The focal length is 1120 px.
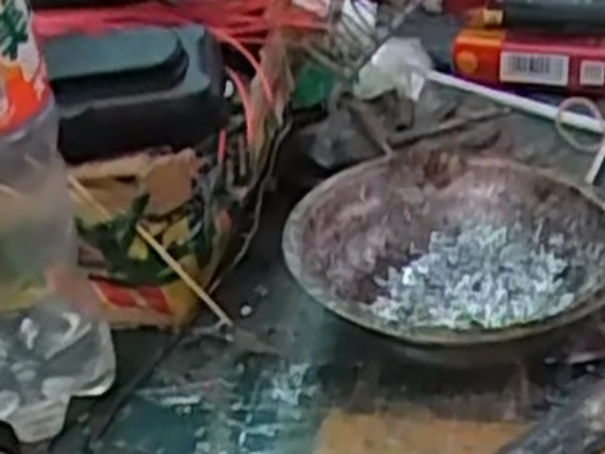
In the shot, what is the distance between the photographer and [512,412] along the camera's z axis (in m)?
0.387

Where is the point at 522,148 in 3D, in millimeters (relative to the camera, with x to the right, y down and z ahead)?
(111, -40, 560)

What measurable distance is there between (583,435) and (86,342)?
0.238 meters

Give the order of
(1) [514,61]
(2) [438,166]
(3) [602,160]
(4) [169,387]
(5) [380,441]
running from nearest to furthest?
(5) [380,441] → (4) [169,387] → (2) [438,166] → (3) [602,160] → (1) [514,61]

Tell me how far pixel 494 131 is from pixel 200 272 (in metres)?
0.187

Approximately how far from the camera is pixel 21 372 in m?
0.422

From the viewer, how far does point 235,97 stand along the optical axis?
45.6cm

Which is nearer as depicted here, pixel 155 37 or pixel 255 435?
pixel 255 435

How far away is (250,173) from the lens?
0.466 meters

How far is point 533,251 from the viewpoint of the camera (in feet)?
1.498

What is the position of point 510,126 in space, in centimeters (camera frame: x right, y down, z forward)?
(10.6, -5.1, 56.4)

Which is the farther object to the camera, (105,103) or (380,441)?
(105,103)

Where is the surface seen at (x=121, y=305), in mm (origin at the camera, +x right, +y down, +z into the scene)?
(-70, 31, 453)

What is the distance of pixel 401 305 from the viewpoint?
43.9 cm

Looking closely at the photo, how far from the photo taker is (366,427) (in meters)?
0.389

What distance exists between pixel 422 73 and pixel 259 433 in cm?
25.6

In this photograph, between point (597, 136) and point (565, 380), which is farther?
point (597, 136)

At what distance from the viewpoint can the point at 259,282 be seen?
0.471 meters

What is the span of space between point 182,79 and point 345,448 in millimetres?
149

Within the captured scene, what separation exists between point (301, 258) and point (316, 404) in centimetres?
5.3

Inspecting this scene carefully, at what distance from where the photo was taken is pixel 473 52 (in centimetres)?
61.1

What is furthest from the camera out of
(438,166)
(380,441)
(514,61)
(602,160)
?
(514,61)
